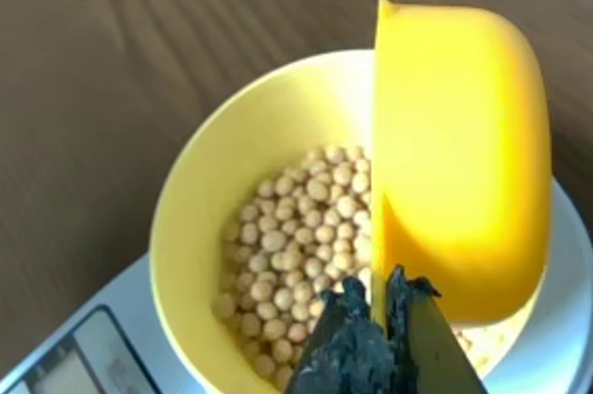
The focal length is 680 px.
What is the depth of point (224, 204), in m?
0.232
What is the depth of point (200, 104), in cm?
33.3
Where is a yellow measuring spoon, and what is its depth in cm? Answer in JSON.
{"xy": [461, 158], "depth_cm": 11.0}
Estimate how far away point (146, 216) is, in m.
0.305
